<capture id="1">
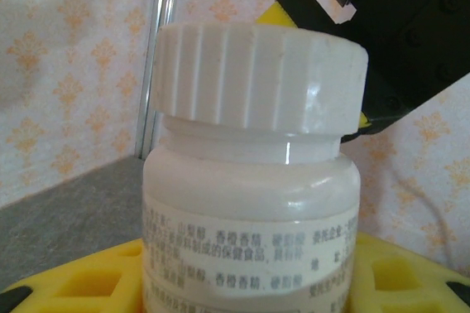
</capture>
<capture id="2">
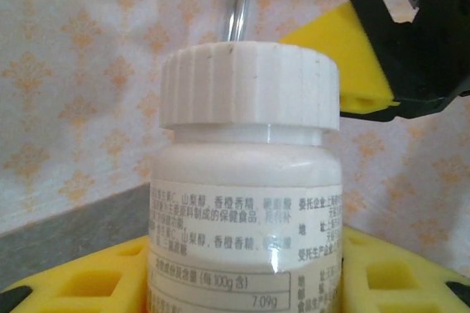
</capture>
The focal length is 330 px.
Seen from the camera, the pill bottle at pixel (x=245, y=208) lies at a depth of 0.057 meters.
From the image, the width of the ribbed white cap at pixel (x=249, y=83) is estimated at 0.016 meters.
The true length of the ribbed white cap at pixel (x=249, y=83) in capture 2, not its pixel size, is 0.039 meters.
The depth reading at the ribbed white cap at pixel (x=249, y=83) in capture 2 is 0.060 meters.
